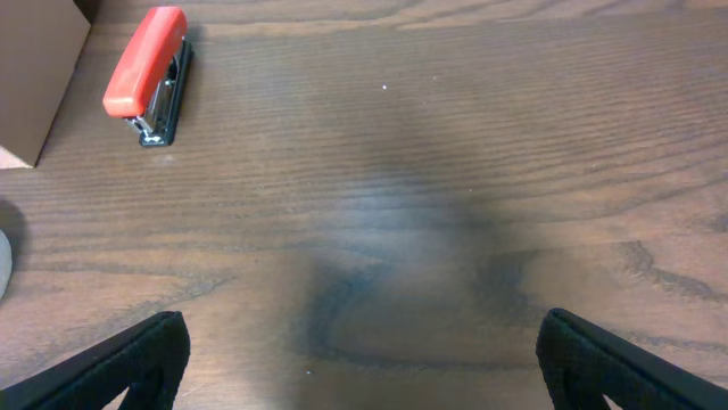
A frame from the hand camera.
How much farther than the point at (354, 231) is the point at (640, 60) from the camera? Roughly is fine. Say it as you would aloud.
Answer:
Fifty-five millimetres.
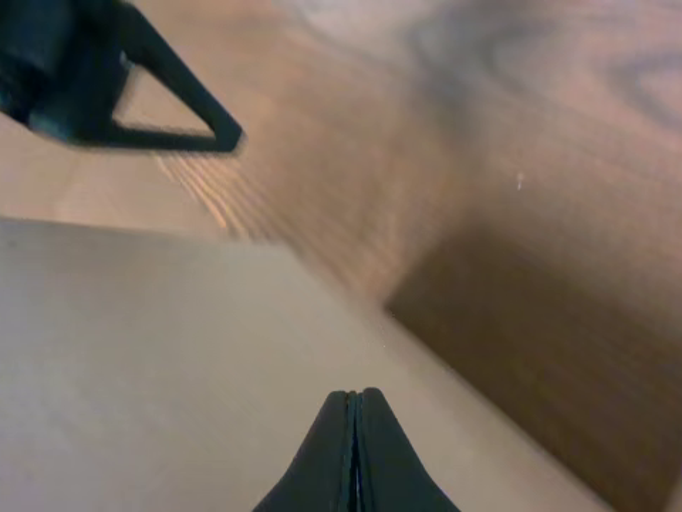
How much farther than the point at (402, 481) is the point at (324, 27) from the camera? Roughly is fine. Say it as you would aloud.
Answer:
Four hundred forty-nine millimetres.
